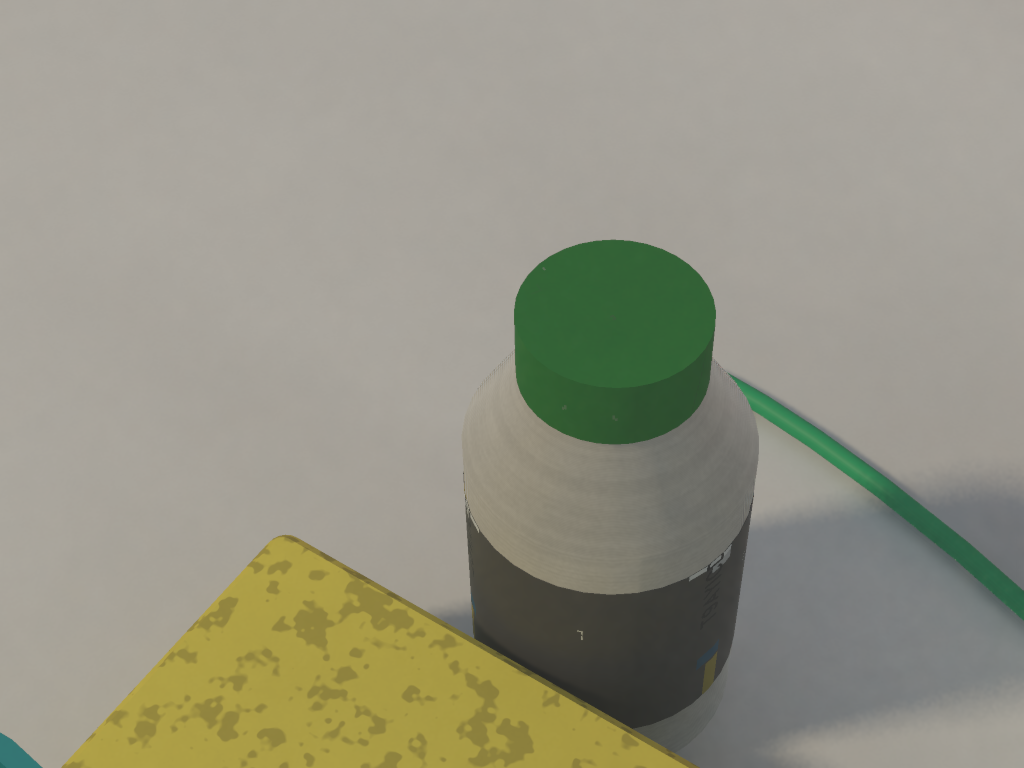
What's the grasp width for the bottle in cm?
4.6
Tell me the distance between the camera and the bottle. (in cm)
26.8
